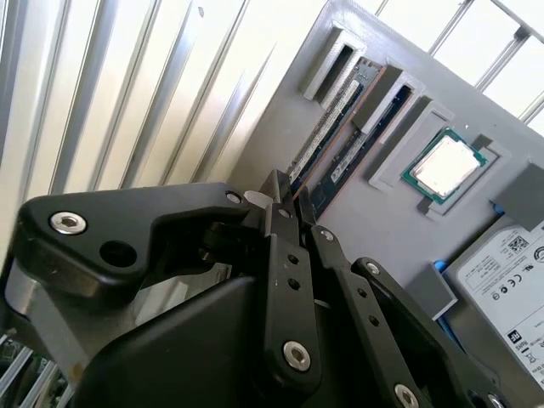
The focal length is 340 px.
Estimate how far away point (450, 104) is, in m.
0.192
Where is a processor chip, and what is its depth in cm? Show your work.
Position in the image: (448, 161)
Edge pixels: (422, 191), (466, 143)
Size in the image = sqrt((466 - 422)^2 + (191 - 143)^2) = 65 px
Physical size ≈ 3.6 cm
Depth = focal length * physical size / size in the image = 340 * 3.6 / 65 = 18.8 cm
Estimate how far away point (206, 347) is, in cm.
6.4
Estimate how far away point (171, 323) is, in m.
0.065
